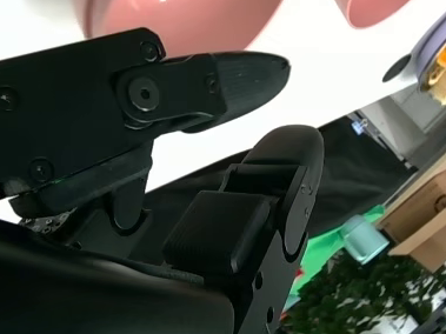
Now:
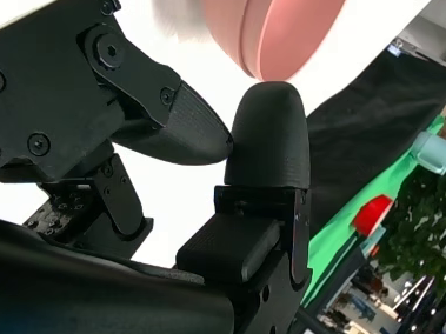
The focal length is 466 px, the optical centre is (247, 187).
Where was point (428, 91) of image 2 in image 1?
[376, 178]
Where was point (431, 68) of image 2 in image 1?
[386, 157]
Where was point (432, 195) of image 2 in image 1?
[363, 280]
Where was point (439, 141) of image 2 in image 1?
[370, 230]
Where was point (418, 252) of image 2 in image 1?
[333, 330]
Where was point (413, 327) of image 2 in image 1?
out of view
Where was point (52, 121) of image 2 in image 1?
on the gripper
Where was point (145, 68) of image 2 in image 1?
on the gripper
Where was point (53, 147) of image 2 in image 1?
on the gripper
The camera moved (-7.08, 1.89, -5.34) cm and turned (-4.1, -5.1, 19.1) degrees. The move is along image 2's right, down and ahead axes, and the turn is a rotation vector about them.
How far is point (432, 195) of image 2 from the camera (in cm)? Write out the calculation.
Same point in image 1: (363, 280)
Lens distortion: small
With the camera's turn undone = (363, 280) rotated by (4.1, 5.1, -19.1) degrees = (426, 198)
Disparity in x = 426 - 432 = -6 px, too small to triangulate
Depth by eye ≈ 360.7 cm
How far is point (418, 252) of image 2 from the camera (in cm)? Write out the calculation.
Same point in image 1: (333, 330)
Lens distortion: small
With the camera's turn undone = (333, 330) rotated by (4.1, 5.1, -19.1) degrees = (411, 255)
Disparity in x = 411 - 418 = -7 px, too small to triangulate
Depth by eye ≈ 361.8 cm
